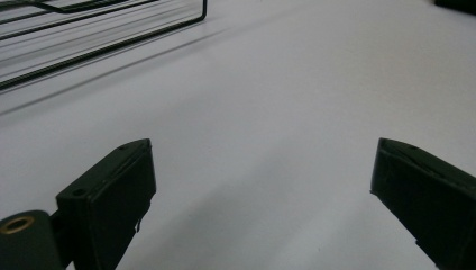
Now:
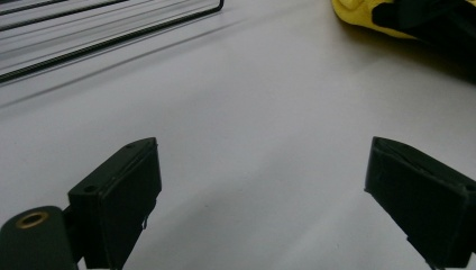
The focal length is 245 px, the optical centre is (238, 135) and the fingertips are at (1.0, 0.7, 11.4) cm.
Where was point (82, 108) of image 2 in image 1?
[72, 117]
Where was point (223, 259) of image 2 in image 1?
[221, 263]
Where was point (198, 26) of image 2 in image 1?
[181, 36]
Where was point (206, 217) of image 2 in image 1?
[202, 222]
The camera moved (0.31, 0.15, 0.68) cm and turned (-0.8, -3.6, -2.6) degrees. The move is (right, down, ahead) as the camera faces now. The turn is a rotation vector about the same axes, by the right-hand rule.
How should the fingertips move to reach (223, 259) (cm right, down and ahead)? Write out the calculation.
In image 1: (221, 263)
Lens distortion: small
Corrected for the turn = (221, 263) rotated by (0.8, 3.6, 2.6) degrees = (231, 258)
Shift in x = 231 − 223 = 8 px, too small to triangulate
Estimated depth ≈ 12.0 cm
Right of the camera = (x − centre x) × depth ÷ focal length = (223 − 238) × 12.0 ÷ 245 = -0.7 cm
Down from the camera = (y − centre y) × depth ÷ focal length = (259 − 135) × 12.0 ÷ 245 = 6.1 cm
Offset = (right, down, depth) − fingertips = (-0.7, 6.1, 12.0) − (1.0, 0.7, 11.4) = (-1.7, 5.4, 0.6) cm
Is that point where the fingertips would close? no
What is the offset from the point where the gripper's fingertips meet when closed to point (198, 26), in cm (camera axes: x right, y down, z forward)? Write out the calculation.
In image 1: (181, 36)
Lens distortion: small
Corrected for the turn = (181, 36) rotated by (0.8, 3.6, 2.6) degrees = (201, 31)
Shift in y = 31 − 26 = 5 px, too small to triangulate
Estimated depth ≈ 22.9 cm
Right of the camera = (x − centre x) × depth ÷ focal length = (198 − 238) × 22.9 ÷ 245 = -3.7 cm
Down from the camera = (y − centre y) × depth ÷ focal length = (26 − 135) × 22.9 ÷ 245 = -10.2 cm
Offset = (right, down, depth) − fingertips = (-3.7, -10.2, 22.9) − (1.0, 0.7, 11.4) = (-4.7, -10.9, 11.5) cm
Is that point where the fingertips would close? no
